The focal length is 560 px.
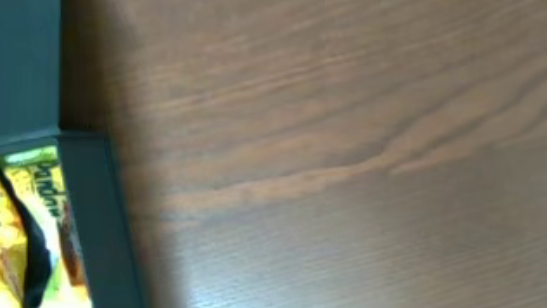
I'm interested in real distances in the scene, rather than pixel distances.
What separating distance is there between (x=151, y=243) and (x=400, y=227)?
17.7 cm

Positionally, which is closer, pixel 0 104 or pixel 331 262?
pixel 0 104

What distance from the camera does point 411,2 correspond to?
15.27 inches

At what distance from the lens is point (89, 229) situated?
33.6cm

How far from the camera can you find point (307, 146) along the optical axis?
396 mm

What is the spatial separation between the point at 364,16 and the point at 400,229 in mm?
153

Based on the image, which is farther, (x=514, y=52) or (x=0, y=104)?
(x=514, y=52)

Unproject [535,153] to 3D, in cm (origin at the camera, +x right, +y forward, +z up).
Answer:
(18.8, 38.7, 0.1)

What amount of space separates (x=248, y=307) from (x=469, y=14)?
26.0 cm

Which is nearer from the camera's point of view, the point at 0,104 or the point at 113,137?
the point at 0,104

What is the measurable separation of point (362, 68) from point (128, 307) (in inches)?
8.81

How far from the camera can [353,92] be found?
0.39 metres

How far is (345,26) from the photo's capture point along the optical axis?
391 millimetres

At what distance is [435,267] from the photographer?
1.292ft

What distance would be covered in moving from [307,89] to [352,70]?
0.113 feet

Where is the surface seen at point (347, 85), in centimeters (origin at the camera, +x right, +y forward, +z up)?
(5.2, 39.3, 4.8)

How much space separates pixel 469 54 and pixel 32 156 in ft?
0.99

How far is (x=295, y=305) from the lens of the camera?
1.315 ft

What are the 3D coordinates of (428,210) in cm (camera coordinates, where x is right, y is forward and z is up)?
(11.1, 39.3, -4.0)

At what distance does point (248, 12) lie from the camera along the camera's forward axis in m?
0.40

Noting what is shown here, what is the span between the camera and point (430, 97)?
39.0 centimetres
